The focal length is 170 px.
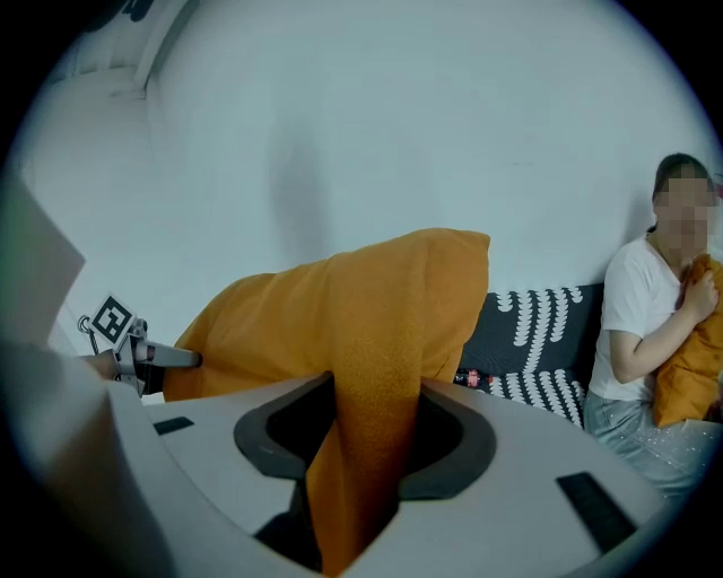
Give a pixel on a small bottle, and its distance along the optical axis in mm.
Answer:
(469, 377), 512 mm

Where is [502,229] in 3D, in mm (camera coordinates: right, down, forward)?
(376, -162, 374)

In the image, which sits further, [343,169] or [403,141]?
[343,169]

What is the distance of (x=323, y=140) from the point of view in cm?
39.8

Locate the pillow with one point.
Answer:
(373, 317)

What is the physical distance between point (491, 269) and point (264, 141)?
33.84 inches

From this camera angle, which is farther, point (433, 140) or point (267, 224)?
point (267, 224)

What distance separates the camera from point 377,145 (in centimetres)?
37.1

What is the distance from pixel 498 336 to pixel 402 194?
20.69 inches

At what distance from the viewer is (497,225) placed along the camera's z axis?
373 mm

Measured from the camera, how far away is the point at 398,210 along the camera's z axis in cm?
45.1

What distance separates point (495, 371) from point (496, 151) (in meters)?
0.680

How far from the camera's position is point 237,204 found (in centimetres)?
61.6

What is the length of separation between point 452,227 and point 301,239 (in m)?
0.518

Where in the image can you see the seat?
[541, 327]

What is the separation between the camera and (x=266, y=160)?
474 mm

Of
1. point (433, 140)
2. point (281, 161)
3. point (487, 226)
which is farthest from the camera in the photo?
point (281, 161)

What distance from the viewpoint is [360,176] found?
16.96 inches

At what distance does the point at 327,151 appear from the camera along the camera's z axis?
415mm

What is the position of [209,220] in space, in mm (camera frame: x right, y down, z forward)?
(-871, -389, 733)
